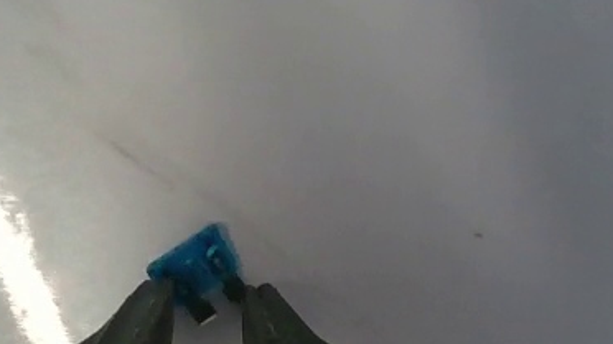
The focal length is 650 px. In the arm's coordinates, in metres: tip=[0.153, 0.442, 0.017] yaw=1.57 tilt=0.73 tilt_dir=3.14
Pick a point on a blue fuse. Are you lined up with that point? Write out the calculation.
Blue fuse: pixel (201, 267)
Going straight down, the gripper lands at: (194, 296)
Offset right in the image ≈ 0.002 m
Offset up in the image ≈ 0.007 m
Image right, in the arm's axes = (cos(yaw), sin(yaw)) = (cos(1.57), sin(1.57)) = (0.001, 1.000)
Image up, in the arm's axes = (-sin(yaw), cos(yaw)) = (-1.000, 0.001)
Move = offset right * image right + offset up * image up = 0.002 * (0.001, 1.000) + 0.007 * (-1.000, 0.001) = (-0.007, 0.002) m
New position = tip + move = (0.153, 0.442) + (-0.007, 0.002) = (0.146, 0.444) m
Length of the move = sqrt((-0.007)^2 + 0.002^2) = 0.007 m
Lined up (within 0.02 m)? 0.007 < 0.02, so yes
